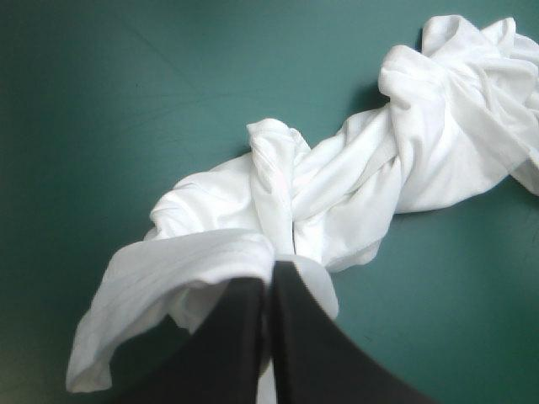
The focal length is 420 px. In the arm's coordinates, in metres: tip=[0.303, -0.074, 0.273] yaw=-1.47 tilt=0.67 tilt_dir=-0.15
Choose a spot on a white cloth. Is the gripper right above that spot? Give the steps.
White cloth: pixel (456, 128)
Spot straight below the gripper: (219, 299)
Gap right in the image ≈ 0.178 m
Gap up in the image ≈ 0.124 m
Image right, in the arm's axes = (cos(yaw), sin(yaw)) = (cos(-1.47), sin(-1.47)) = (0.101, -0.995)
Image up, in the arm's axes = (-sin(yaw), cos(yaw)) = (0.995, 0.101)
Move = gap right * image right + gap up * image up = 0.178 * (0.101, -0.995) + 0.124 * (0.995, 0.101) = (0.141, -0.165) m
New position = tip + move = (0.303, -0.074) + (0.141, -0.165) = (0.444, -0.239) m
Length of the move = sqrt(0.141^2 + (-0.165)^2) = 0.217 m
Lined up (within 0.02 m)? 0.217 >= 0.02, so no
